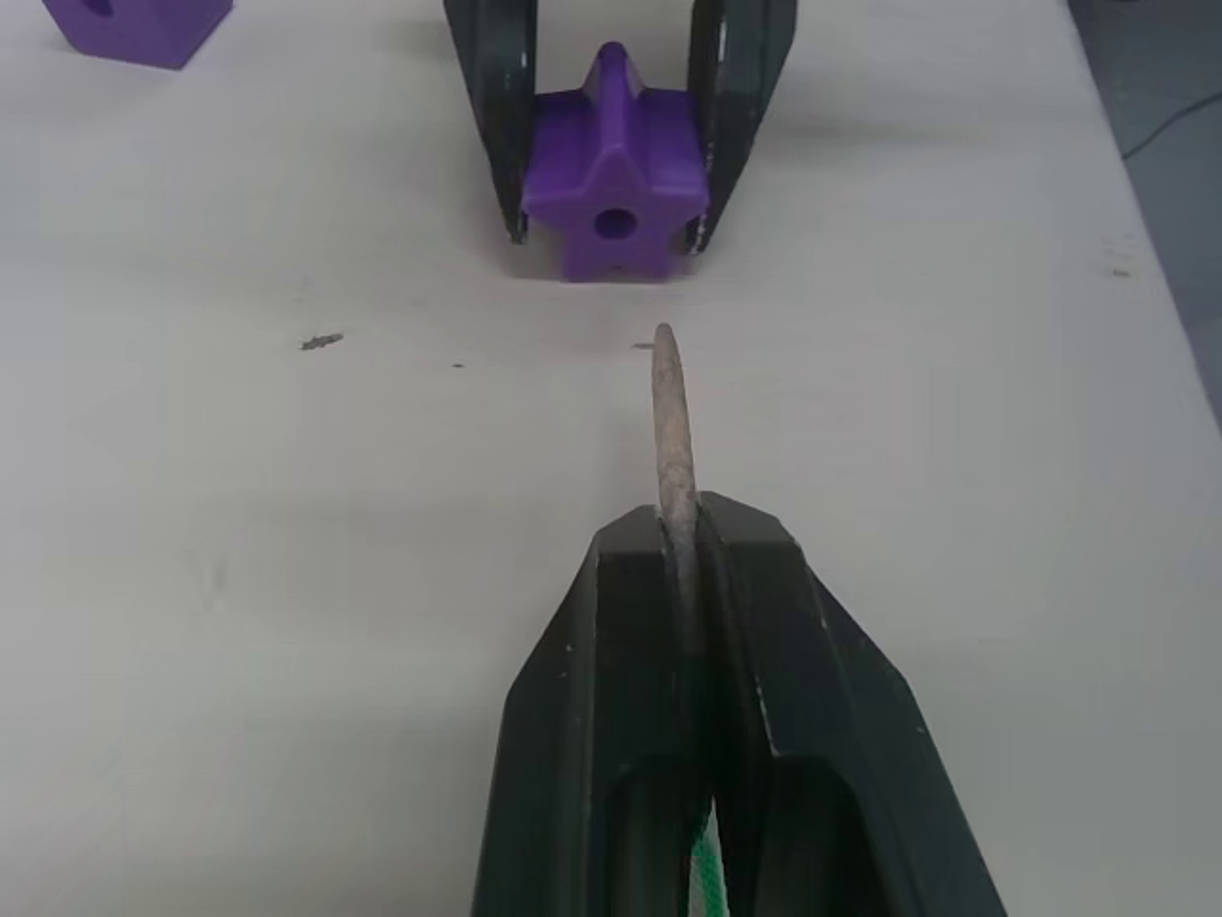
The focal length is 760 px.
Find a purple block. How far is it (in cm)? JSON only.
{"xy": [617, 180], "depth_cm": 12.5}
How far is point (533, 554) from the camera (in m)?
0.115
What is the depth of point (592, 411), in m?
0.129
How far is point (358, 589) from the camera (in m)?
0.111
